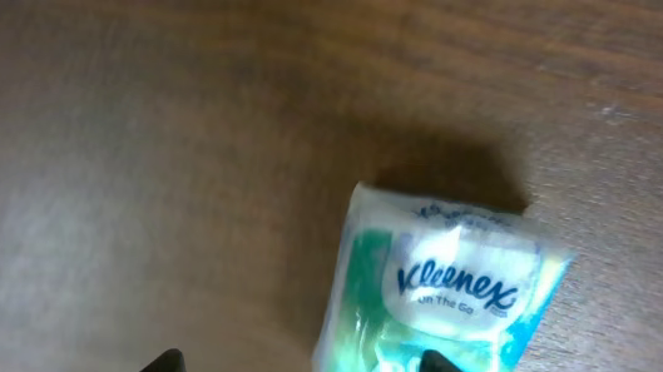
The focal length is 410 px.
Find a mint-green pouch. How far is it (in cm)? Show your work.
Location: (451, 268)
Edges: (328, 305), (524, 350)
Span in pixels = √((524 − 328)² + (350 − 305)²) = 201 px
Real span ≈ 5.1 cm
Distance from the camera = focal length × real span / span in pixels = 410 × 5.1 / 201 = 10.4 cm
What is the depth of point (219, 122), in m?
0.12
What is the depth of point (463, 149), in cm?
11.1
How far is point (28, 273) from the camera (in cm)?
15.8
